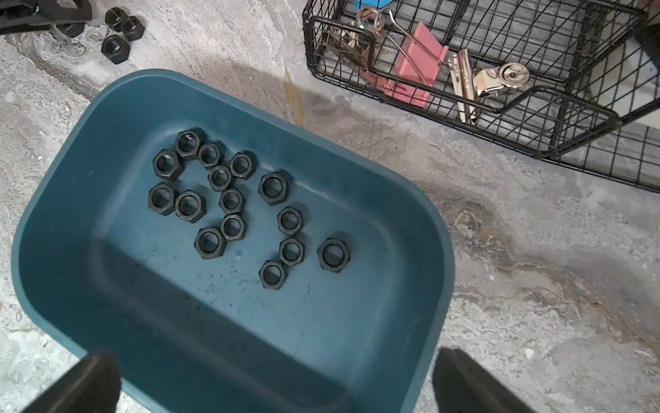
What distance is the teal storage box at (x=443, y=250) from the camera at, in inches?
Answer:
About 7.9 inches from the camera.
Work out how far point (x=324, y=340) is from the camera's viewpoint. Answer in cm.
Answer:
Roughly 25.1 centimetres from the viewpoint.
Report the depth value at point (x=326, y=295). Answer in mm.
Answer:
255 millimetres from the camera.
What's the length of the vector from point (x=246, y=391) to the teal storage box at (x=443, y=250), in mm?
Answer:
Straight line: 154 millimetres.
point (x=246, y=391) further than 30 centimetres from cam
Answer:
no
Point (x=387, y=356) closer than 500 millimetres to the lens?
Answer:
yes
